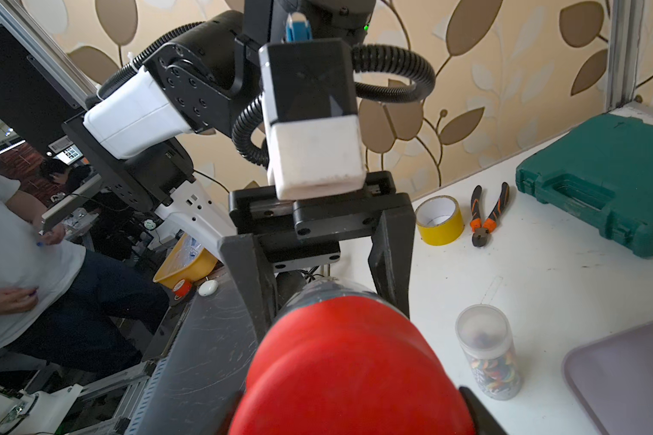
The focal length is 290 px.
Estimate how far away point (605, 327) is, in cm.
35.8
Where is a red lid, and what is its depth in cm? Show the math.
Location: (353, 429)
Opposite edges: (241, 401), (463, 401)
Size in the image = 463 - 241 = 222 px
Physical size ~ 5.7 cm
Depth = focal length * physical size / size in the image = 290 * 5.7 / 222 = 7.4 cm
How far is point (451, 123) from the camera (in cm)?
67.7
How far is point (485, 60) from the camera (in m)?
0.603
